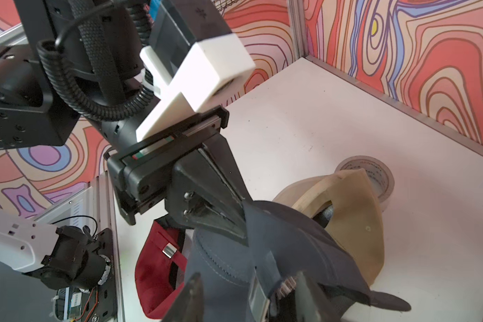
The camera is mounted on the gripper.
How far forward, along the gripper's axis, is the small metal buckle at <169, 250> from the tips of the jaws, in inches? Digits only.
9.7

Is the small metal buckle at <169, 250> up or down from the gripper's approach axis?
down

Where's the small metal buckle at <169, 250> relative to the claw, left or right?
left

